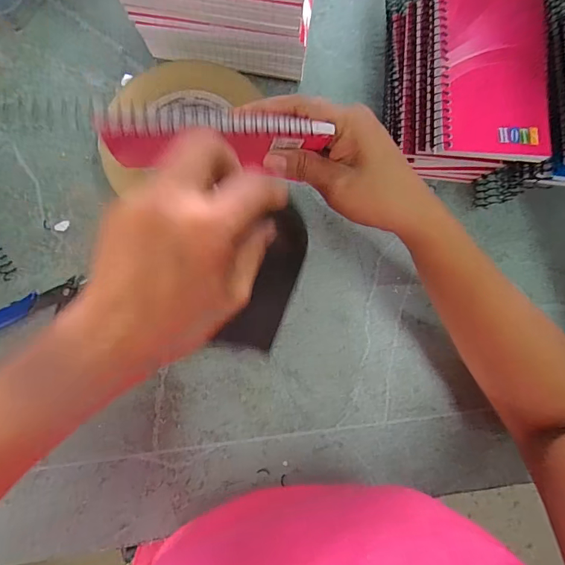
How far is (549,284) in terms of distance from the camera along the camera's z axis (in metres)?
0.367

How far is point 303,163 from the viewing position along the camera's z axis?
0.833ft

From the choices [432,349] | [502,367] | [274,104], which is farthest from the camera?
[432,349]

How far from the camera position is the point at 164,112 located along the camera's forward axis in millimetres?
310

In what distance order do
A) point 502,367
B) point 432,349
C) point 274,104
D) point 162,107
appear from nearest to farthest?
point 274,104 → point 502,367 → point 162,107 → point 432,349

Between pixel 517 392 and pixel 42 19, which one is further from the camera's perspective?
pixel 42 19

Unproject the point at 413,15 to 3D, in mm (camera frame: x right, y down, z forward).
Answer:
(107, -217, 325)

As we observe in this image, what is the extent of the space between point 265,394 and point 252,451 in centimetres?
4.5

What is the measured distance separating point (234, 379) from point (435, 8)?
323 millimetres

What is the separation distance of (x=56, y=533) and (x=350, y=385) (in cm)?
25.0

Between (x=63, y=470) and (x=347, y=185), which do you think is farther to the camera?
(x=63, y=470)

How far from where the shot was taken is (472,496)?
123.0 cm

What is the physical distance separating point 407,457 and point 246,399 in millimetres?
142

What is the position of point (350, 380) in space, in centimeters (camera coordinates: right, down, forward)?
(5.7, 8.1, 34.3)

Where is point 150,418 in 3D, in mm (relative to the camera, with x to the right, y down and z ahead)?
(-104, 107, 327)

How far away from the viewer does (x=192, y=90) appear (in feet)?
1.015

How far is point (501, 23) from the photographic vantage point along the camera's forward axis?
286mm

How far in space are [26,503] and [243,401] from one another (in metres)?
0.177

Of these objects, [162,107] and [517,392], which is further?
[162,107]

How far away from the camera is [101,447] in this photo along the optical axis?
12.72 inches

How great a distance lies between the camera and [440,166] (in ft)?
1.077

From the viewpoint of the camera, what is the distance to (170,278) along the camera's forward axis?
17.0 cm

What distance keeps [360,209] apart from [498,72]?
15.1 centimetres
